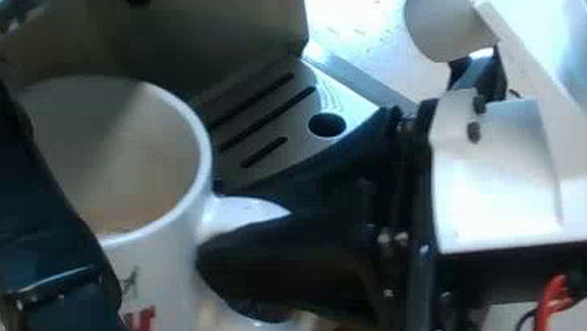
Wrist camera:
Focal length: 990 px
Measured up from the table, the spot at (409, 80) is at 0 mm.
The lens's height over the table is 377 mm.
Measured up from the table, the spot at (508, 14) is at 239 mm.
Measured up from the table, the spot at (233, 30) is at 85 mm.
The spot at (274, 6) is 86 mm above the table.
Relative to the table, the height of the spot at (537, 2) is 235 mm.
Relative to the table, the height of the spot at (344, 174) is 154 mm.
